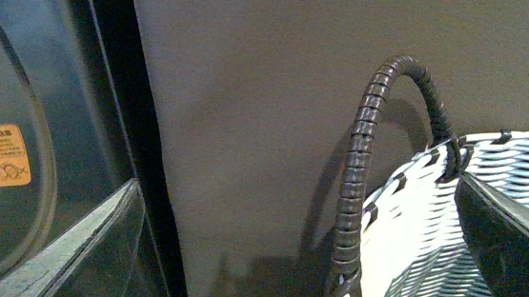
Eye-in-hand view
The straight-line distance between the gripper tips and the woven basket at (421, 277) is 0.321 metres.
